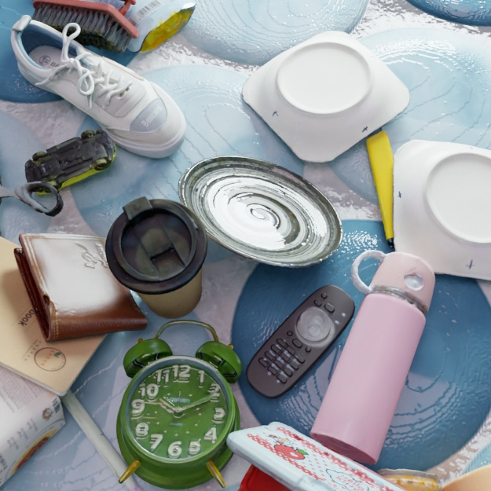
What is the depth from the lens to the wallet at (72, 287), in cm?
71.2
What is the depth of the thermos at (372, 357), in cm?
69.2
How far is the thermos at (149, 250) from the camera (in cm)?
69.4
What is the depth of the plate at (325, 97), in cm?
84.4
